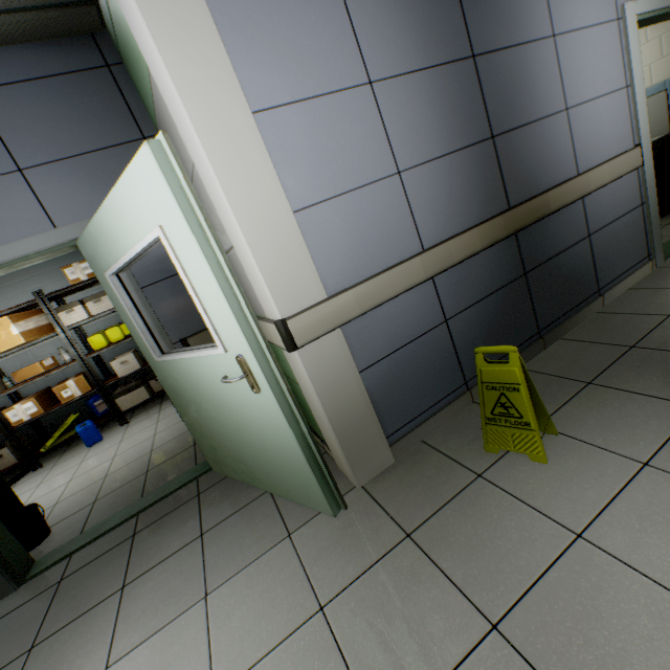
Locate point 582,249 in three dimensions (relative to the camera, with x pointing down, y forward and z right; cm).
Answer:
(-70, 276, 204)

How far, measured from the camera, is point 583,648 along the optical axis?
1.05 meters

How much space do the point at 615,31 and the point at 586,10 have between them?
14.7 inches

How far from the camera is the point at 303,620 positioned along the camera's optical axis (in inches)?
57.4

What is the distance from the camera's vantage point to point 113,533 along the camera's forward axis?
8.64 ft

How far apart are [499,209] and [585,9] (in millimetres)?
1698

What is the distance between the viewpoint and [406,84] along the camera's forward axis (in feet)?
6.38

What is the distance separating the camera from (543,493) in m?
1.57

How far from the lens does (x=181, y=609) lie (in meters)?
1.75

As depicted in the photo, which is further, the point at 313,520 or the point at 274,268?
the point at 313,520

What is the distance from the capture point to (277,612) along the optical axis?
5.03 ft

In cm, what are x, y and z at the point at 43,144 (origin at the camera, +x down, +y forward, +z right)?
(-129, 227, -197)

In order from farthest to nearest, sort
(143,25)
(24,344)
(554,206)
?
(24,344)
(554,206)
(143,25)

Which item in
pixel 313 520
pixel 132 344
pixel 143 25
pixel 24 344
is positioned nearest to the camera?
pixel 143 25

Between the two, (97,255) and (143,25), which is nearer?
(143,25)

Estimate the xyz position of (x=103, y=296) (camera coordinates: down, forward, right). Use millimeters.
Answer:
(-592, 5191, -3593)

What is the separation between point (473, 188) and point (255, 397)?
1921 mm

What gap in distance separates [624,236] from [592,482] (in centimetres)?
255

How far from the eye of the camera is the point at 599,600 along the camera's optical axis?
114 centimetres

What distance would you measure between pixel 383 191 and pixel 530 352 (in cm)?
169

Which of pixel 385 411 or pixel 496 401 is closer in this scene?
pixel 496 401

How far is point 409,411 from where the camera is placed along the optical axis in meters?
2.20

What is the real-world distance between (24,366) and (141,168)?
5732 mm
